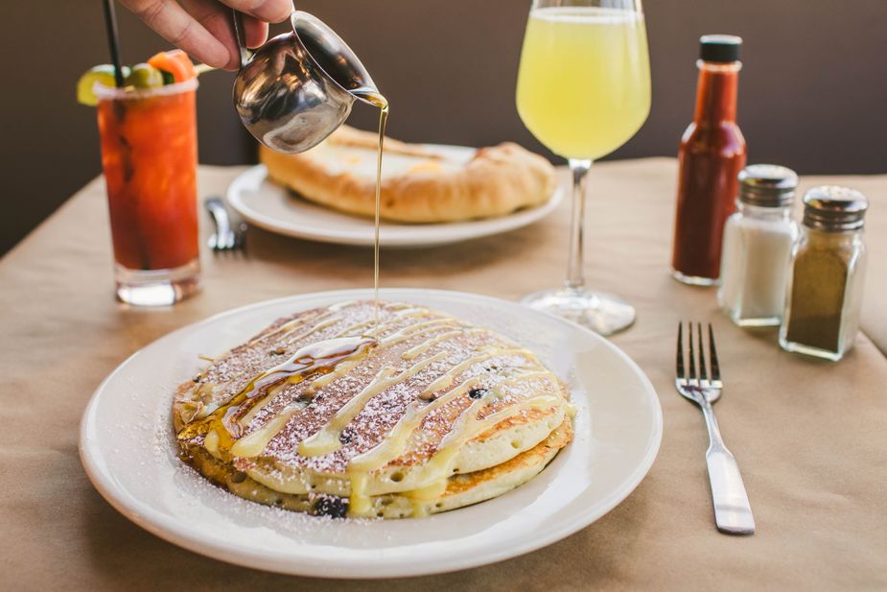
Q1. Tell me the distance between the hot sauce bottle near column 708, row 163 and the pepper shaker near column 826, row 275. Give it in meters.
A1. 0.156

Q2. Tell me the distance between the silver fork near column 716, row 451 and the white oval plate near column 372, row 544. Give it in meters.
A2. 0.204

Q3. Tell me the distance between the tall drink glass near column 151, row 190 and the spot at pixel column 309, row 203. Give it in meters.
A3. 0.213

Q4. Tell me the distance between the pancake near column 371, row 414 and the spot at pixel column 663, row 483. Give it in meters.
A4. 0.151

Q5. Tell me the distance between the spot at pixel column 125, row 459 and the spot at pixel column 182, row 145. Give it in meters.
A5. 0.307

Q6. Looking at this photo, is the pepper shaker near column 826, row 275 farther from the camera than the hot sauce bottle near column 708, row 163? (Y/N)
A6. N

